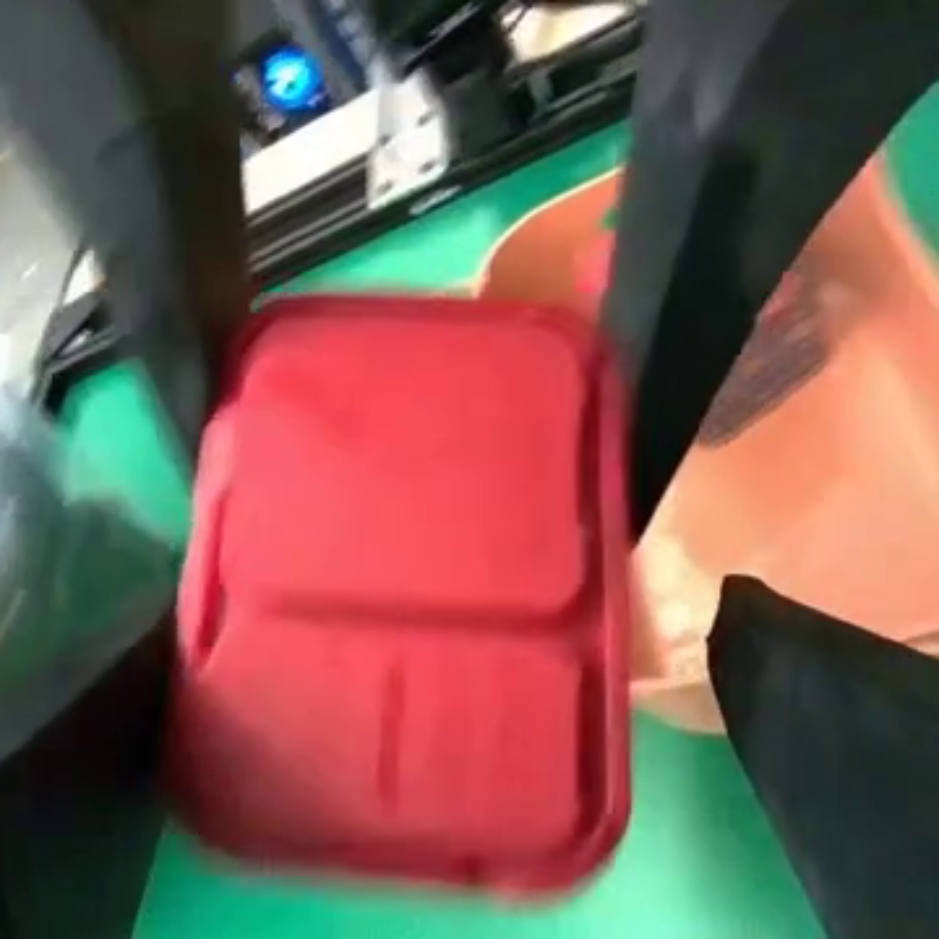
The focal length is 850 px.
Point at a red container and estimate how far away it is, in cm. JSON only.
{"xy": [397, 744], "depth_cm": 8.3}
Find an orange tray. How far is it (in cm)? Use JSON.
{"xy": [890, 494], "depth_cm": 28.3}
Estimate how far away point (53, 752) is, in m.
0.067
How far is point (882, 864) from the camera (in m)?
0.075
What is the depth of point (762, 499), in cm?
30.6
